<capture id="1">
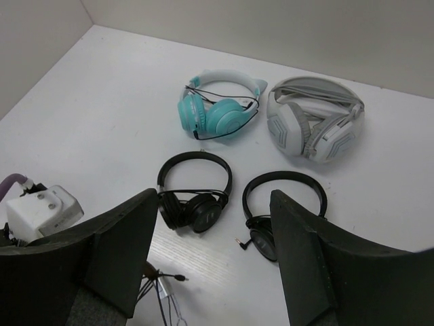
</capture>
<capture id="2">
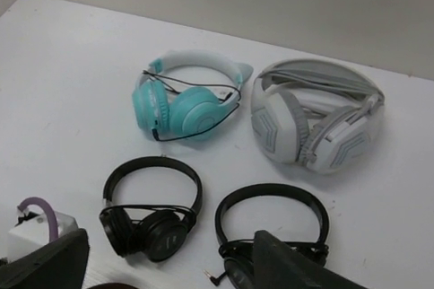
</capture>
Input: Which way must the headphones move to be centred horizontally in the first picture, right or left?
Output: left
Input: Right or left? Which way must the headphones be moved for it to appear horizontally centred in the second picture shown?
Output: left
